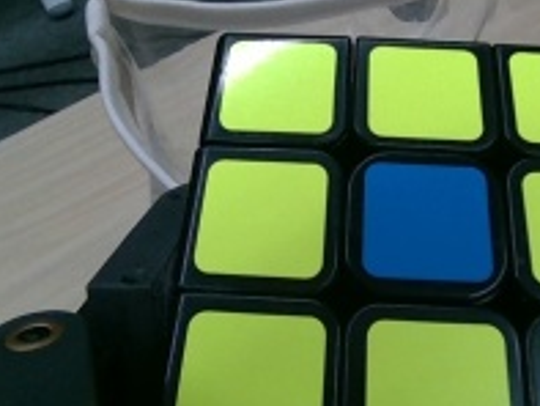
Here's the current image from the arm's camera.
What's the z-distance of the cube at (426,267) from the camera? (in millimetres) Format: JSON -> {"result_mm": 72}
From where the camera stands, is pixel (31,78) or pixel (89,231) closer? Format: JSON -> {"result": "pixel (89,231)"}
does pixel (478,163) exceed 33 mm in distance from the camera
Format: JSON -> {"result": true}
